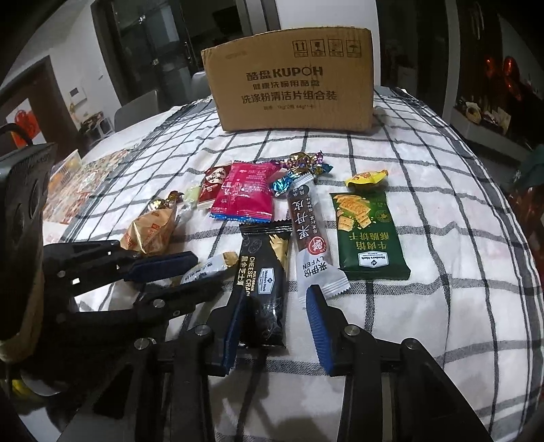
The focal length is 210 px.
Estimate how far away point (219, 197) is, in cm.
18.2
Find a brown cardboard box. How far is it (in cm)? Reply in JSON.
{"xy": [292, 78], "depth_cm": 21.3}
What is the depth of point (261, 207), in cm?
17.5
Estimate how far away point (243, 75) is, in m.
0.22
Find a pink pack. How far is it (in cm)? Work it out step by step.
Position in the image: (245, 194)
Endpoints: (222, 184), (272, 198)
Size in the image = √((272 - 222)² + (198 - 184)²) = 52 px
Real size ≈ 4.7 cm
Depth = focal length · real size / size in the image = 210 · 4.7 / 52 = 19.0 cm
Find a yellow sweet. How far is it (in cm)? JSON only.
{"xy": [367, 179], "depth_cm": 16.4}
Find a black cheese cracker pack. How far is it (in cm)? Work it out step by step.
Position in the image: (264, 272)
Endpoints: (234, 281), (286, 284)
Size in the image = √((286 - 234)² + (284 - 281)²) = 52 px
Real size ≈ 3.5 cm
Depth = focal length · real size / size in the image = 210 · 3.5 / 52 = 14.1 cm
